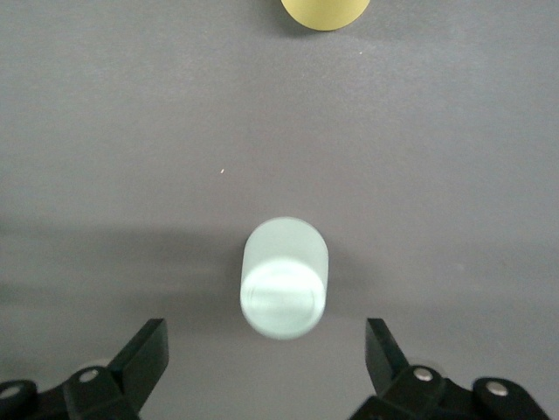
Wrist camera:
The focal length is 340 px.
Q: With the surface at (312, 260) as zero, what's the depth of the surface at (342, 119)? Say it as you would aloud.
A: Five centimetres
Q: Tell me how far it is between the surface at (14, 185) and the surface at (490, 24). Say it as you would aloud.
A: Forty-two centimetres
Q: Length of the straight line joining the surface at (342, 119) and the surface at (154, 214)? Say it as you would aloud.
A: Eighteen centimetres
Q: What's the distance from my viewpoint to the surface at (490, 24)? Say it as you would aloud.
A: Twenty-six centimetres
